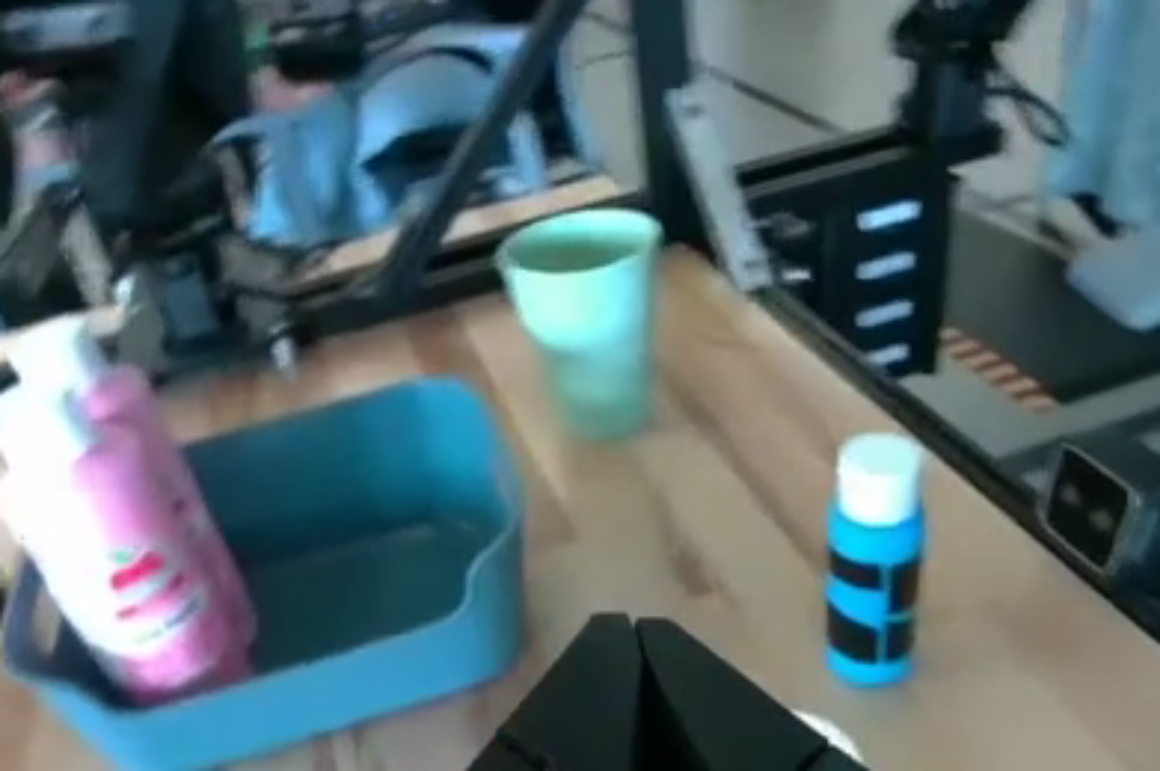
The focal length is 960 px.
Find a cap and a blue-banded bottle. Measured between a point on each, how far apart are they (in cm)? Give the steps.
Cap: pixel (882, 458), depth ≈ 32.4 cm
Blue-banded bottle: pixel (876, 517), depth ≈ 32.8 cm
Difference across the image ≈ 2.0 cm
Depth difference = 32.8 − 32.4 = 0.4 cm
Straight-line distance = √(difference across the image² + depth difference²) = √(2.0² + 0.4²) = 2.0 cm
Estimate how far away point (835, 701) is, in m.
0.37
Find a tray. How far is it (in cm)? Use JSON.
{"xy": [375, 517], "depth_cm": 48.5}
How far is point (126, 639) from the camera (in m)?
0.35
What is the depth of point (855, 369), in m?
0.56
